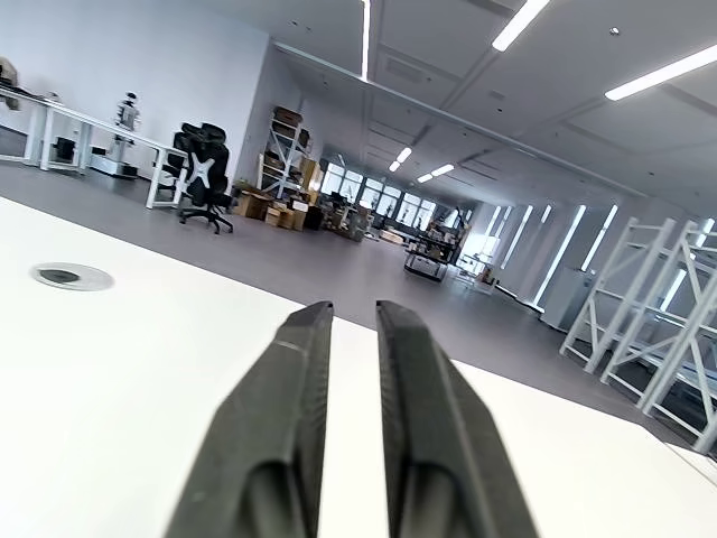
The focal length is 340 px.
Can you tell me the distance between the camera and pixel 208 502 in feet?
0.153

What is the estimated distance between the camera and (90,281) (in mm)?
310

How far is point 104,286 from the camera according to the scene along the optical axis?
1.026ft

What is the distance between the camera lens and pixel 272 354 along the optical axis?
0.068 metres

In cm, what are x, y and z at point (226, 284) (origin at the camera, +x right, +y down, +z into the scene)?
(-16.0, -0.4, 41.4)

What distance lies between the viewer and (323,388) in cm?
6.8

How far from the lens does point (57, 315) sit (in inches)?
9.96

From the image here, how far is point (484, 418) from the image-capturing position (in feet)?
0.201

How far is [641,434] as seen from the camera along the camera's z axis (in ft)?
1.471

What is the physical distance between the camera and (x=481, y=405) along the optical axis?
0.064 meters

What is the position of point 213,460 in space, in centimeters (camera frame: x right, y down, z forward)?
(-2.3, 2.7, 5.3)

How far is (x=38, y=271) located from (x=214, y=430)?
1.147 ft

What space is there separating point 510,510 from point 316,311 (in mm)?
57

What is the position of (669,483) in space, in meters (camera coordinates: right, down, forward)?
(0.328, 0.207, 0.351)
